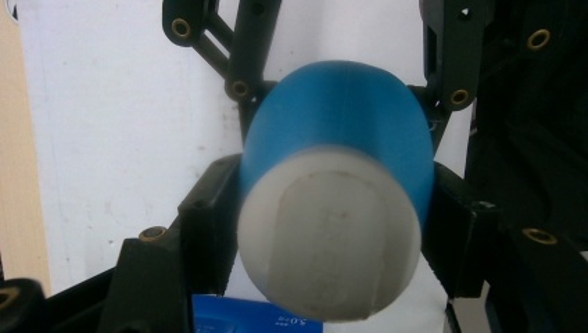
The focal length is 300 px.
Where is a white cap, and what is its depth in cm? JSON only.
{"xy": [329, 229], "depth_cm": 6.1}
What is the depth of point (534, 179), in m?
0.39
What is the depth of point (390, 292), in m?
0.06
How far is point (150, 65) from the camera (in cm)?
33.5
